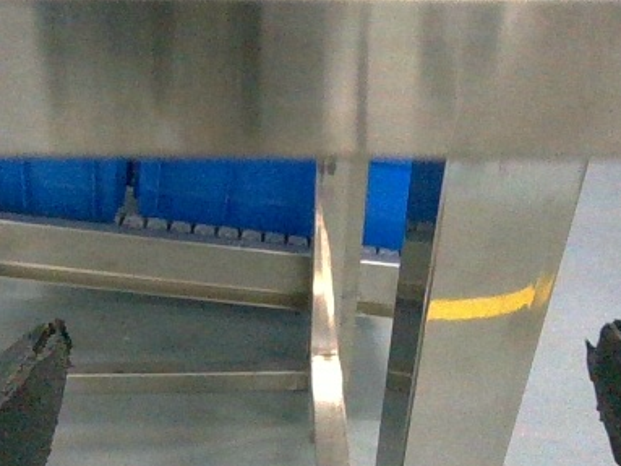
Along where the gripper points, the separation between its tips and the shiny steel post near (474, 291) is 76 mm.
The left/right displacement of the shiny steel post near (474, 291) relative to the tool tip is 51 mm to the right.
